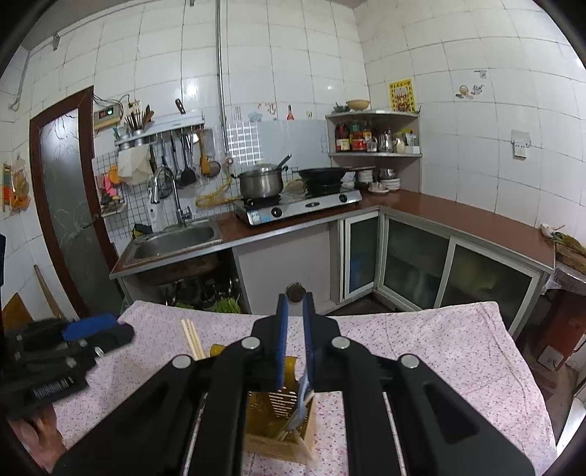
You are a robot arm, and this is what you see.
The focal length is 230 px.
What's the camera's distance to point (304,208)?
(A) 5.06 m (B) 1.19 m (C) 3.12 m (D) 1.92 m
B

Give the 3D distance separating point (463,342) and point (201,152).
(A) 1.51 m (B) 0.73 m (C) 0.17 m (D) 0.35 m
A

Kindly provide the distance between point (304,208) and point (247,75).
(A) 2.30 m (B) 1.06 m
B

which of point (463,342) and point (270,129) does the camera see from farther away
(A) point (463,342) (B) point (270,129)
B

